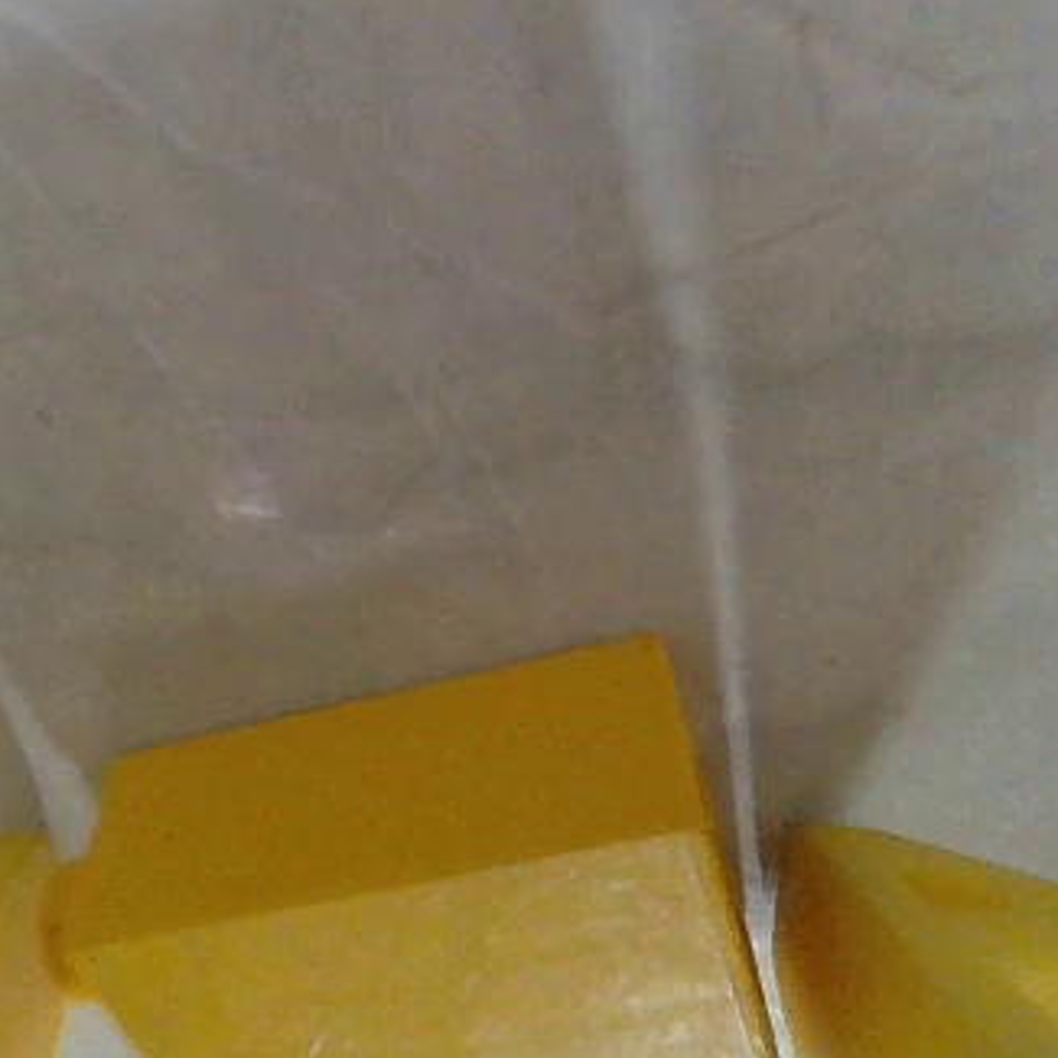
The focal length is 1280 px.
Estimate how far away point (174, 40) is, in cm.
6.3
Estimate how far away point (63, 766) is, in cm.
8.8
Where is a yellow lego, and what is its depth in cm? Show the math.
Position in the image: (408, 939)
Opposite edges: (122, 1018), (725, 883)
Span in pixels = sqrt((725 - 122)^2 + (1018 - 883)^2) = 618 px
True span ≈ 3.8 cm
Distance from the camera = focal length * true span / span in pixels = 1280 * 3.8 / 618 = 7.9 cm
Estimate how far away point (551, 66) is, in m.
0.063
